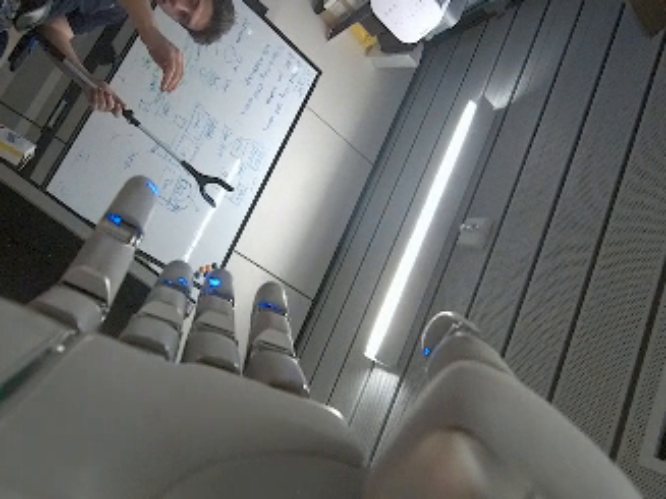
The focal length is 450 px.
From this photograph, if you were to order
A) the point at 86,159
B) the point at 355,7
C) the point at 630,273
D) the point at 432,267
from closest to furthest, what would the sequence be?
the point at 630,273 < the point at 86,159 < the point at 432,267 < the point at 355,7

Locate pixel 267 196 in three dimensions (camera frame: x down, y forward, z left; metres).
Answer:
(-0.263, 2.421, 0.359)

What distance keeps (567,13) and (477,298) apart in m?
1.29

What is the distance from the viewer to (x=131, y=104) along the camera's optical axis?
1.80 m

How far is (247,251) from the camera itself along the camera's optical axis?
238.9 cm

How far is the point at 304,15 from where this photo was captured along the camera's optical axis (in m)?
2.43

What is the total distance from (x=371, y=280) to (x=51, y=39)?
63.74 inches

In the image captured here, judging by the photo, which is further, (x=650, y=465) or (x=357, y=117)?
(x=357, y=117)

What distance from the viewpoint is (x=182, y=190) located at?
1.94 meters

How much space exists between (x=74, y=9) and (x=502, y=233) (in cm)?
167.3

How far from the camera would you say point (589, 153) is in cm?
169.0

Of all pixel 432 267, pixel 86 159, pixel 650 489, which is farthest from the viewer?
pixel 432 267

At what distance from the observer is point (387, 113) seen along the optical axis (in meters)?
2.79

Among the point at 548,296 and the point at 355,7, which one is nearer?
the point at 548,296

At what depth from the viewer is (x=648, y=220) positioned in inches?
56.38

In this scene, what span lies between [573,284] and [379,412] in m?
0.87

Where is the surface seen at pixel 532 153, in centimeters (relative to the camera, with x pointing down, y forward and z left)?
(-35.8, 189.1, -80.3)

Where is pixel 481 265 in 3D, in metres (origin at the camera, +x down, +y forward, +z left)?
(0.061, 1.836, -0.586)

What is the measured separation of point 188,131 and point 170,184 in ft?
0.75

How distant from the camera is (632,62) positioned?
173.1 centimetres

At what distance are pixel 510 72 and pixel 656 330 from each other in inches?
54.35

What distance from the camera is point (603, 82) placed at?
1788 millimetres

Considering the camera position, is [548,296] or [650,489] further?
[548,296]
